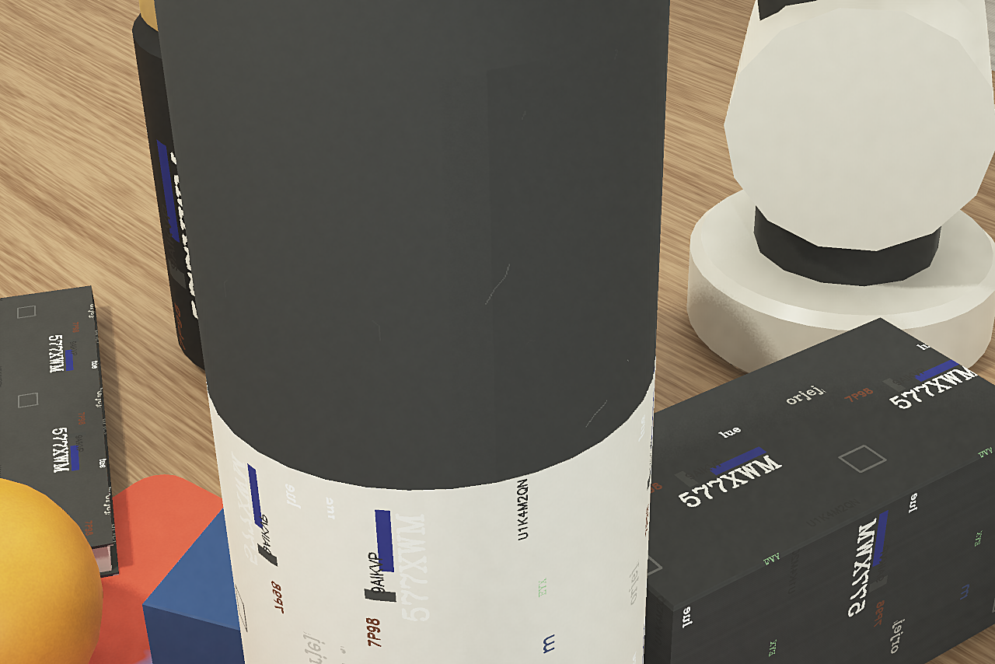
1. What's the extra depth of the spot at (x=918, y=123) beyond the spot at (x=324, y=627)? Answer in mm.
218 mm.
2. What's the extra depth of the spot at (x=720, y=243) beyond the spot at (x=246, y=401)? Answer in mm.
316 mm.
3. What's the extra depth of the spot at (x=819, y=298) beyond the spot at (x=719, y=623)? Answer in mm.
176 mm.
4. How far from the spot at (x=819, y=298) is the spot at (x=719, y=623)? Answer in mm.
203 mm.
5. Estimate the distance between the camera and the spot at (x=96, y=574). Answer in mm.
439 mm.
6. Can you measure the spot at (x=246, y=401) to the spot at (x=918, y=123)? Answer in mm.
308 mm.
7. In three-dimensional space, how far apart are the spot at (x=720, y=243) and the spot at (x=96, y=574)? Answer in mm.
271 mm.
